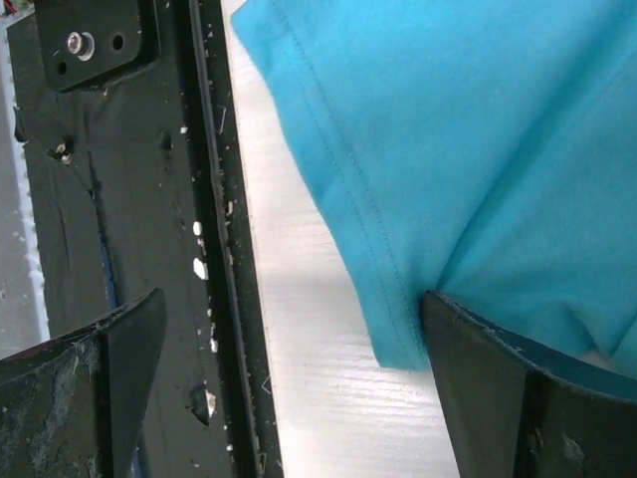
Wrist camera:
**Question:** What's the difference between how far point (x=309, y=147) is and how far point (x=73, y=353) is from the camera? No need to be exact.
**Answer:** 74 mm

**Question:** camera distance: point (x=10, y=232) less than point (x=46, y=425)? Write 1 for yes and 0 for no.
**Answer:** 0

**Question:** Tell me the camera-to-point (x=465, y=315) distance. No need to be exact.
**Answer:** 119 mm

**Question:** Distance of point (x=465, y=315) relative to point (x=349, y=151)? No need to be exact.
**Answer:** 70 mm

